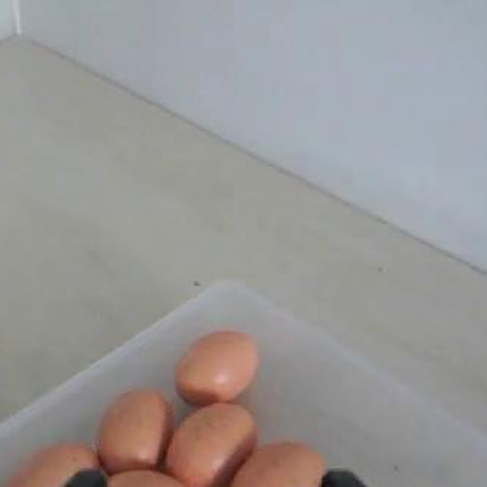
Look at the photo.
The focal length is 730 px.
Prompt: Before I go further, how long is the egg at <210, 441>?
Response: 5.5 cm

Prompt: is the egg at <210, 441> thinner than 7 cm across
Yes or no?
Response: yes

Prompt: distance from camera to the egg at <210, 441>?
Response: 39.3 cm

